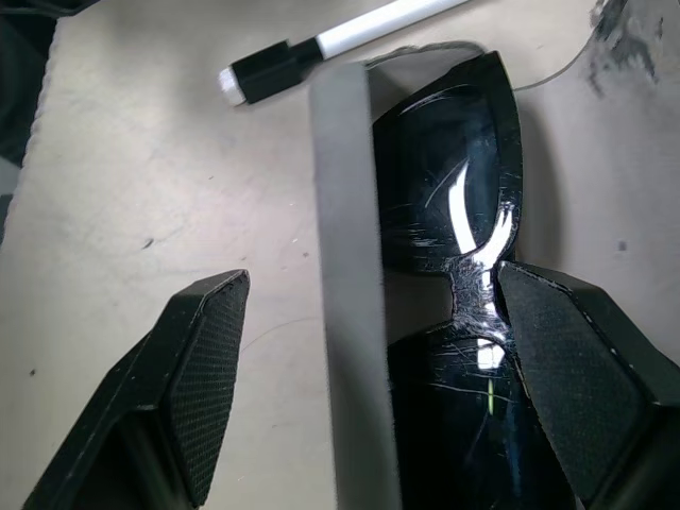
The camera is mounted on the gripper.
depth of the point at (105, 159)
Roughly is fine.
around 7 inches

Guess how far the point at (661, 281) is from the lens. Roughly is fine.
around 5 inches

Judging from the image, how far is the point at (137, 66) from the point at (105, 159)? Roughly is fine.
around 2 inches

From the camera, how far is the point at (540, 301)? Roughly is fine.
around 3 inches

